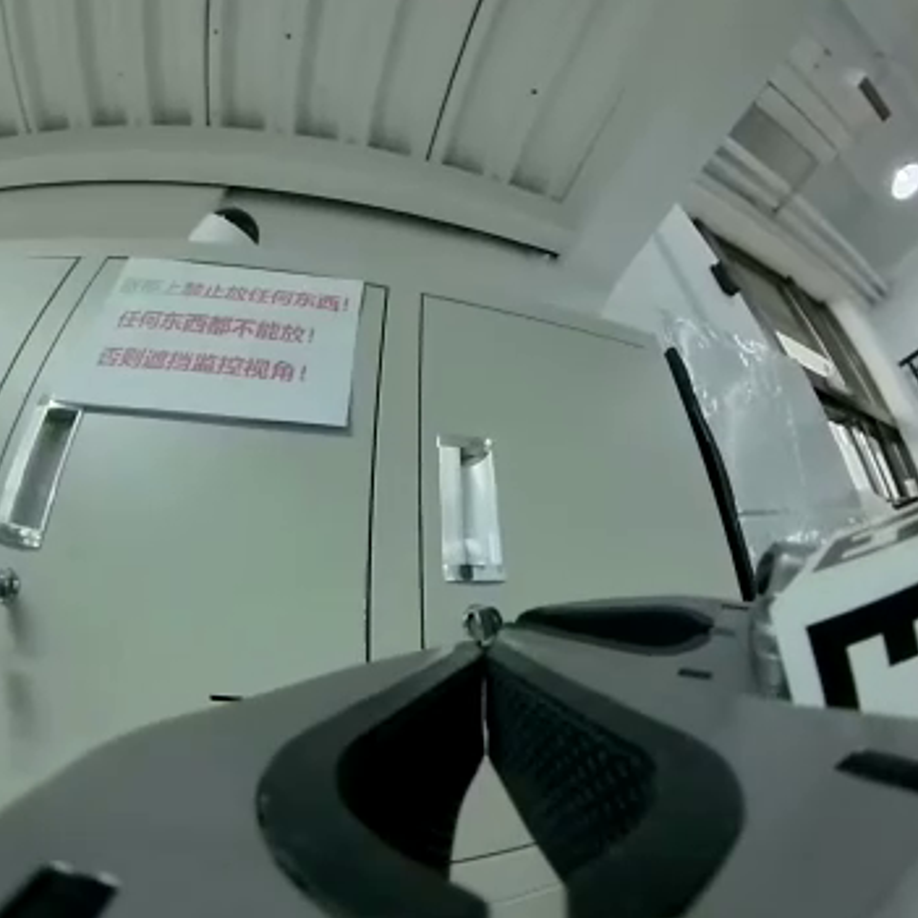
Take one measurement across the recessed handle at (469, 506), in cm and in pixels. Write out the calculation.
Actual span ≈ 10.5 cm
Edge pixels: (467, 436), (473, 580)
Apparent span = √((473 − 467)² + (580 − 436)²) = 144 px
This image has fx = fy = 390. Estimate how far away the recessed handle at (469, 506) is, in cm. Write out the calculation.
Distance from the camera = focal length × actual span ÷ apparent span = 390 × 10.5 ÷ 144 = 28.4 cm
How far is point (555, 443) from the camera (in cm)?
32.5
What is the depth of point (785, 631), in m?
0.077
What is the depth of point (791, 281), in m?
3.875
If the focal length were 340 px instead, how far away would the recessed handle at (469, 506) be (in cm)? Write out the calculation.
Distance from the camera = focal length × actual span ÷ apparent span = 340 × 10.5 ÷ 144 = 24.8 cm
